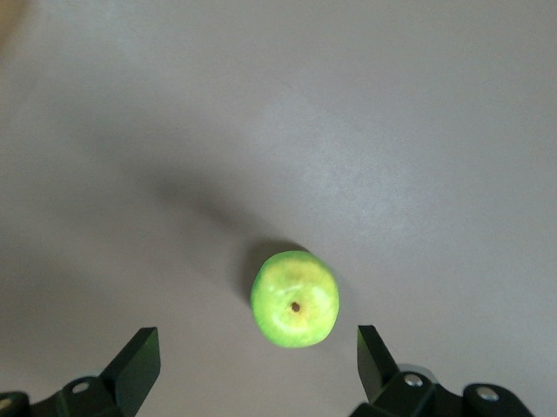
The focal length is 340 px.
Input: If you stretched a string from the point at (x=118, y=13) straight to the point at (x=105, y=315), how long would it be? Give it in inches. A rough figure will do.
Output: about 11 inches
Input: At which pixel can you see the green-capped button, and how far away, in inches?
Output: I'd need a view that shows the green-capped button, and this one doesn't.
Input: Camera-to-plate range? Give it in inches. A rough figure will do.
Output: This photo doesn't show any plate.
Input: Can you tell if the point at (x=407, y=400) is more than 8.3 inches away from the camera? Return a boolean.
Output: false
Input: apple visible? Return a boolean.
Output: true
